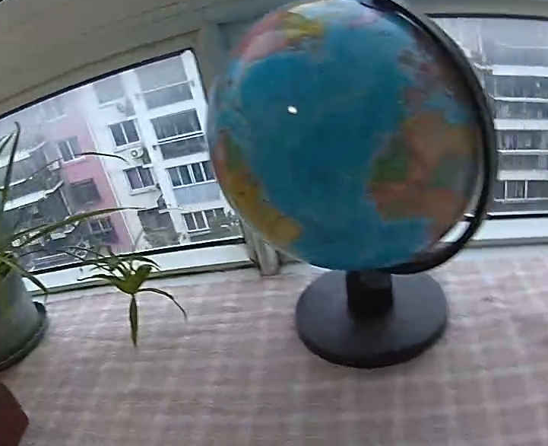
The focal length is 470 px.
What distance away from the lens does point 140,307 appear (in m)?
0.631

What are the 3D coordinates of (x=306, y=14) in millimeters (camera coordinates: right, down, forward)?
(24, -159, 330)

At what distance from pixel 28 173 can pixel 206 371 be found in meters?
0.430

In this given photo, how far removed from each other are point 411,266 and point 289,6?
0.256 m

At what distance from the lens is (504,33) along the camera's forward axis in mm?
508

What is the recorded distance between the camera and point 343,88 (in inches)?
11.86

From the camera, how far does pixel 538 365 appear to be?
40.4cm

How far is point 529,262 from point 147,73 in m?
0.550

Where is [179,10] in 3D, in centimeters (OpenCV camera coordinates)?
(-10.0, -24.2, 48.0)

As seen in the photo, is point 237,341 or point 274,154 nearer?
point 274,154

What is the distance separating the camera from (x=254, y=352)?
50.5 cm

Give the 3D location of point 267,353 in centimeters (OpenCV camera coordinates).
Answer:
(-0.7, 14.2, 50.1)

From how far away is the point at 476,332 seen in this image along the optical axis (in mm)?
465

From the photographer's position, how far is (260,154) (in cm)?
33.3

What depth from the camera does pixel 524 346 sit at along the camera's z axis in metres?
0.431

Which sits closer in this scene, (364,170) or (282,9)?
(364,170)

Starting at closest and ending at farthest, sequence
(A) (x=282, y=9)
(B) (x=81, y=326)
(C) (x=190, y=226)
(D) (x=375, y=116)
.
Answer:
(D) (x=375, y=116), (A) (x=282, y=9), (B) (x=81, y=326), (C) (x=190, y=226)

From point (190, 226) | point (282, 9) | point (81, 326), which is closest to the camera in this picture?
point (282, 9)

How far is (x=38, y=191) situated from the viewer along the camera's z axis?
675 millimetres

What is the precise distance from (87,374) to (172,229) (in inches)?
10.08

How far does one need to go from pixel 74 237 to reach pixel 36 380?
0.258 m

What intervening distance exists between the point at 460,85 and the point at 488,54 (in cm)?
27.8

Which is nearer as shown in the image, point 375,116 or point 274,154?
point 375,116
